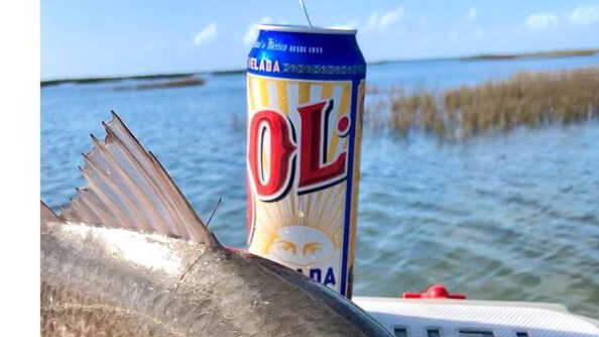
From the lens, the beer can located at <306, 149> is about 75 centimetres away.
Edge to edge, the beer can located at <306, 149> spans 7 centimetres.
